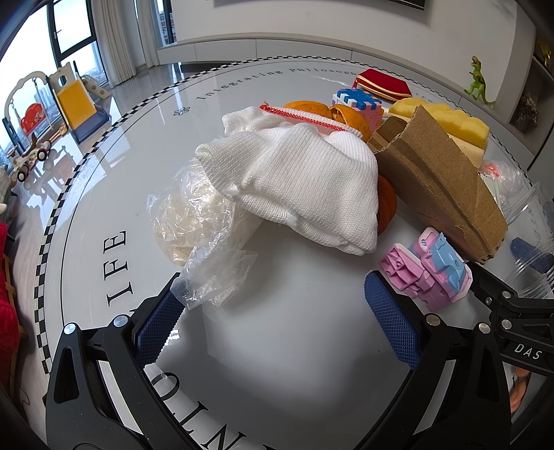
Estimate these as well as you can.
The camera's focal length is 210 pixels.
Let me know whether the white cloth at (294, 180) is farther from the camera than 5.4 inches.
No

Let me know whether the white table at (103, 156) is farther from the camera than 5 inches.
Yes

Let me know whether the point at (444, 239) is farther from the camera than 2.6 inches.
Yes

Let me know whether the point at (154, 314) is farther from the camera than 2 inches.
Yes

Let me know whether the point at (173, 61) is farther from the camera than 30 inches.
Yes

Let me know whether the point at (418, 297) is farther from the camera than 2 inches.
Yes

How much more distant than the point at (457, 230) is the point at (194, 99)? (in inches)
6.8

Report the depth value at the point at (259, 118). (in inches)
4.0

